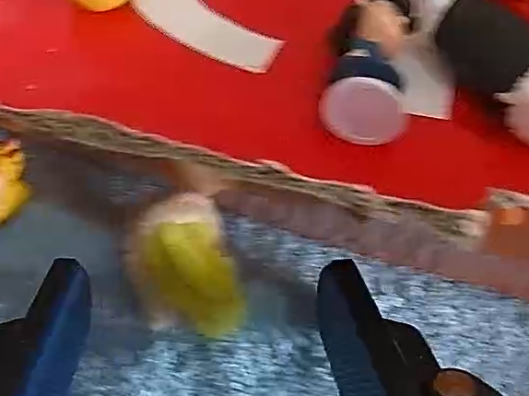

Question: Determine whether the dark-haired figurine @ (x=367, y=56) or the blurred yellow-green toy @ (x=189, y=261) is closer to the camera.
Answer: When the dark-haired figurine @ (x=367, y=56) and the blurred yellow-green toy @ (x=189, y=261) are compared by distance to the camera, the closer is the blurred yellow-green toy.

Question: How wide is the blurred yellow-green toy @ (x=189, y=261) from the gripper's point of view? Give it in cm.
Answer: The estimated width of the blurred yellow-green toy @ (x=189, y=261) is 2.1 centimetres.

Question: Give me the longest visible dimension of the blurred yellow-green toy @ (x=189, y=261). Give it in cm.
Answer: The real-world length of the blurred yellow-green toy @ (x=189, y=261) comes to approximately 3.0 centimetres.

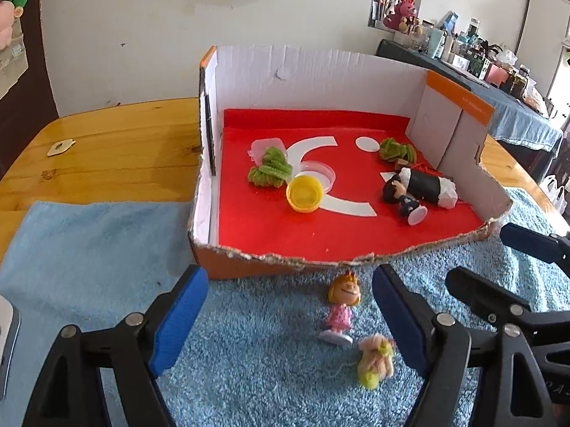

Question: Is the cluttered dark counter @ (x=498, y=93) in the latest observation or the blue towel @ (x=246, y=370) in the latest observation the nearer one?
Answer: Between the cluttered dark counter @ (x=498, y=93) in the latest observation and the blue towel @ (x=246, y=370) in the latest observation, the one closer to the camera is the blue towel.

